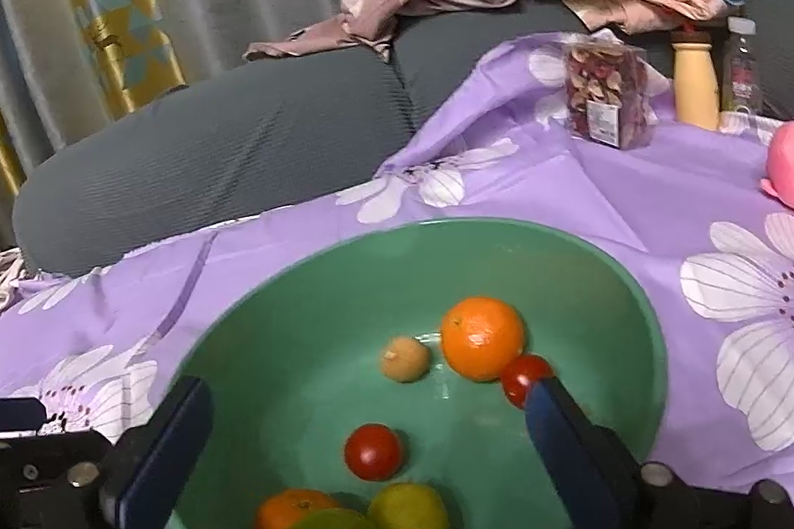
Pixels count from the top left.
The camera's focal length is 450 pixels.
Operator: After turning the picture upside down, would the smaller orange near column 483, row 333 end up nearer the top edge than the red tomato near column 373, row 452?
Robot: no
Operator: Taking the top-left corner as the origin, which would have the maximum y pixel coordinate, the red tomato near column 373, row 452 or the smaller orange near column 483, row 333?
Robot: the red tomato
